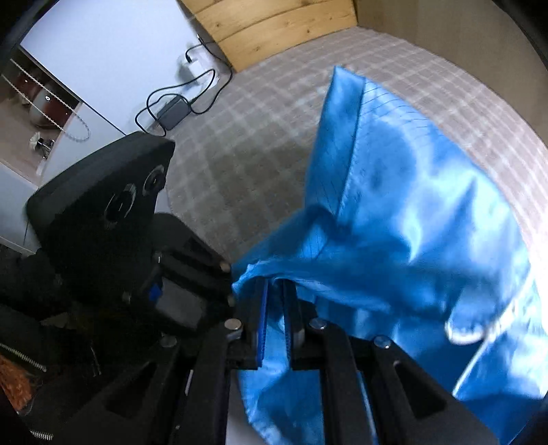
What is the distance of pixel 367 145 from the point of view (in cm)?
12.7

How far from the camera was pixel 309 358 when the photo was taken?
6.4cm

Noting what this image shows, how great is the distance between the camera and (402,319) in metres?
0.14

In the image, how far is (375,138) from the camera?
4.99 inches

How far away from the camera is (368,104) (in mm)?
126

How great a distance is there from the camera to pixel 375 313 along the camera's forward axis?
0.14 meters

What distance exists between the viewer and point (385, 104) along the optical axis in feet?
0.41
